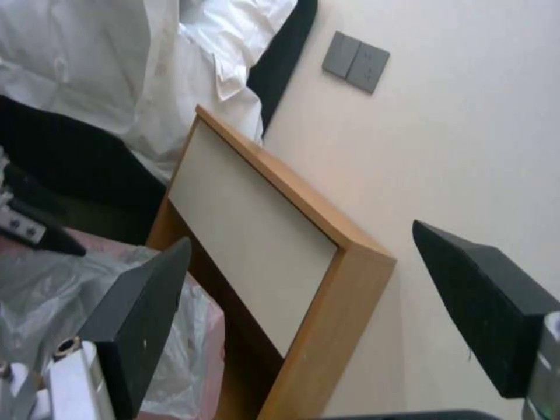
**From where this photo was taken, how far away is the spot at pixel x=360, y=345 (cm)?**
Roughly 68.4 cm.

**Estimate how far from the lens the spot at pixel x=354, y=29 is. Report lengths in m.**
Estimated at 0.786 m.

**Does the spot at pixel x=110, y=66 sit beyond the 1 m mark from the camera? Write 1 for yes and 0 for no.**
0

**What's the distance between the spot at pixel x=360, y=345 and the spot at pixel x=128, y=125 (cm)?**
They're about 61.1 cm apart.

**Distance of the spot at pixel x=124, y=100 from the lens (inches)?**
18.6 in, roughly.

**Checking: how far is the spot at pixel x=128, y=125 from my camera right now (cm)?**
About 49.4 cm.

